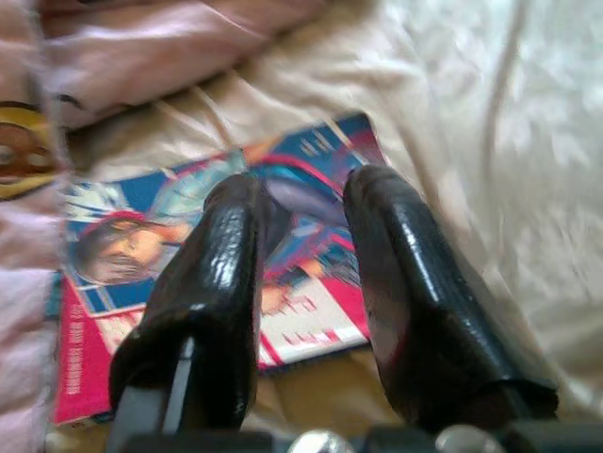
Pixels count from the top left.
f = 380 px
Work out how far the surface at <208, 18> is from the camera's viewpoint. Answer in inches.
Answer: about 12.2 in
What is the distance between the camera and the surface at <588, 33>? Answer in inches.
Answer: about 12.6 in
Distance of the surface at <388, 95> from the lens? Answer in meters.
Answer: about 0.295 m
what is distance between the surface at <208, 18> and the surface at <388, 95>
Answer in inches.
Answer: about 6.4 in
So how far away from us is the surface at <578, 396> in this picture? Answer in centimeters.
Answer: about 19.2 cm
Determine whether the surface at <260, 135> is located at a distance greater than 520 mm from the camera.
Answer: nope
